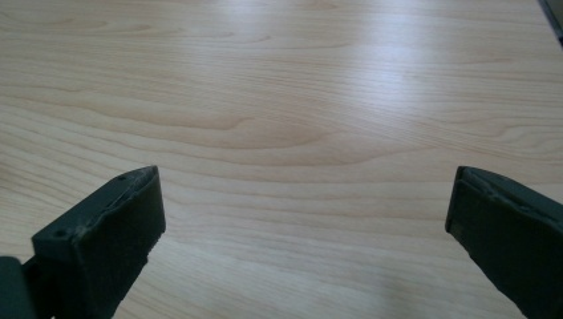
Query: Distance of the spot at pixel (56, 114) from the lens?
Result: Around 19.9 cm.
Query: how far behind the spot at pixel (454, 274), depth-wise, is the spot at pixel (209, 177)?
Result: Around 3.8 cm.
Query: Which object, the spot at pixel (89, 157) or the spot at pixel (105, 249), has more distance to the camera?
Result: The spot at pixel (89, 157).
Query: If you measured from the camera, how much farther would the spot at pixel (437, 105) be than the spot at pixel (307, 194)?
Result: Around 3.3 cm.
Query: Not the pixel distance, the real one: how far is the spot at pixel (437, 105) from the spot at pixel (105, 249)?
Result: Around 18.7 cm.
